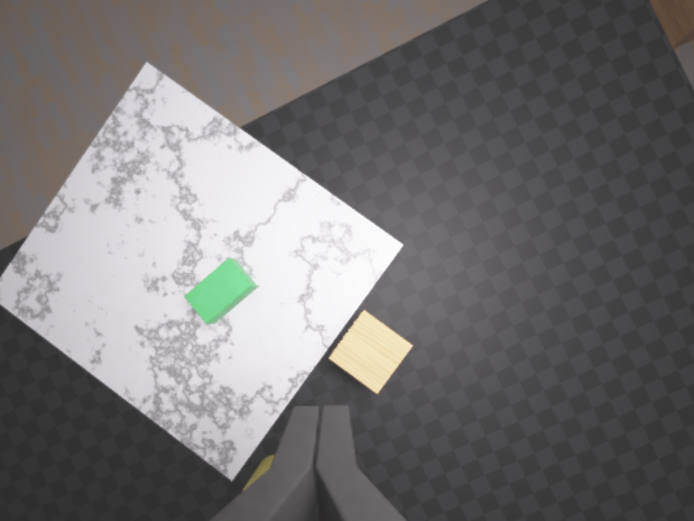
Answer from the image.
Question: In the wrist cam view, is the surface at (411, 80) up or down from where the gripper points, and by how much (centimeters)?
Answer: 22.2 centimeters up

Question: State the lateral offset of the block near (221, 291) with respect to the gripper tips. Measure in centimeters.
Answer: 13.3 centimeters left

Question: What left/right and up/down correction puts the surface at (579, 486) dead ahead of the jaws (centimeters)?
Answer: 27.9 centimeters right, 22.9 centimeters down

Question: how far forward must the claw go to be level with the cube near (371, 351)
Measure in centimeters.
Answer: About 18.4 centimeters

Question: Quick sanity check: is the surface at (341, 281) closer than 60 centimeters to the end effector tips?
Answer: Yes

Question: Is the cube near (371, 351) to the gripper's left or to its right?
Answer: Right

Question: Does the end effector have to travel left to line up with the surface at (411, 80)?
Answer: No

